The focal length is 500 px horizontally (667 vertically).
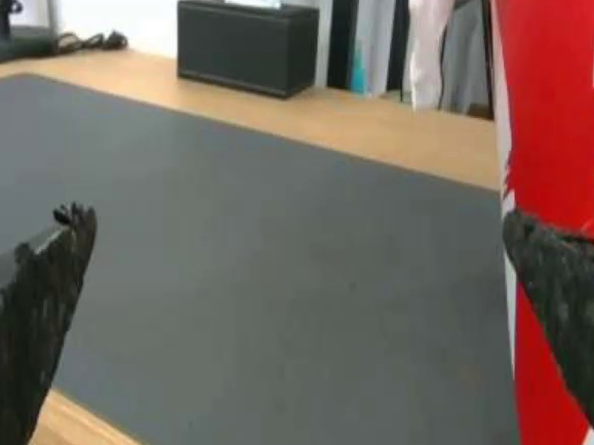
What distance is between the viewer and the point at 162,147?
0.561 metres

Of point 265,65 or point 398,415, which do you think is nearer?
point 398,415

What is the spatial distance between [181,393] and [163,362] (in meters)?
0.025

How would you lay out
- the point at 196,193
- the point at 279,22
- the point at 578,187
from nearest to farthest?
the point at 578,187, the point at 196,193, the point at 279,22

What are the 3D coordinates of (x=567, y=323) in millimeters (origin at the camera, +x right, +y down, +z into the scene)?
(57, 16, 109)

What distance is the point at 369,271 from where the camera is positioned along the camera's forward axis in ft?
1.267

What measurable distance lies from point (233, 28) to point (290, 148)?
249mm

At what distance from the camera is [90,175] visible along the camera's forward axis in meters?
0.484

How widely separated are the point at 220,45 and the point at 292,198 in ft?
1.218

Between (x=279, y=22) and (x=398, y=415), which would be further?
(x=279, y=22)

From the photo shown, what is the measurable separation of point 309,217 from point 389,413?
7.79 inches

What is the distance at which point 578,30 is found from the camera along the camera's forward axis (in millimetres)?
172

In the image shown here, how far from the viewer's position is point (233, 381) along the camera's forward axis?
0.921 feet

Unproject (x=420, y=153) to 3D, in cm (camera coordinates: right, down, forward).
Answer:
(14.6, -6.2, 60.9)

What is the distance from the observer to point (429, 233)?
0.444 metres

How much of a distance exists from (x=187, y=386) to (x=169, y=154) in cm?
30.9

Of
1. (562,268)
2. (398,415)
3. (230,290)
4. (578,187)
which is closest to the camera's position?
(562,268)

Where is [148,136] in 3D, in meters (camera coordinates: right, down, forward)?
(-0.177, -0.076, 0.581)

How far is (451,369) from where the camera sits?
30.3 centimetres

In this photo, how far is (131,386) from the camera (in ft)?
0.890

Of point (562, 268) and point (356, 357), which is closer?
point (562, 268)

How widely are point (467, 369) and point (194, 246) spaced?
0.691 ft

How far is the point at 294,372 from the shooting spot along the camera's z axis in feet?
0.954
